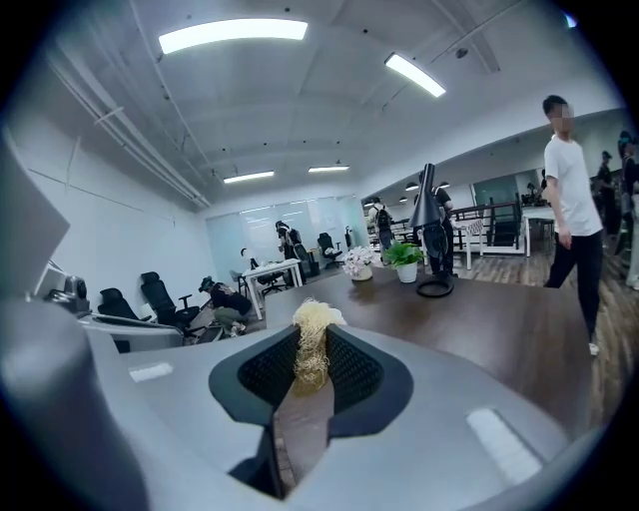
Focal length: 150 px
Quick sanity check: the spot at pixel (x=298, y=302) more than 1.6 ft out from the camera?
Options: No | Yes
Yes

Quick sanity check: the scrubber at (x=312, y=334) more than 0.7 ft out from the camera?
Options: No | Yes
No

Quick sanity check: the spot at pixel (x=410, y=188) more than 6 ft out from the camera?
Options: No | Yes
Yes

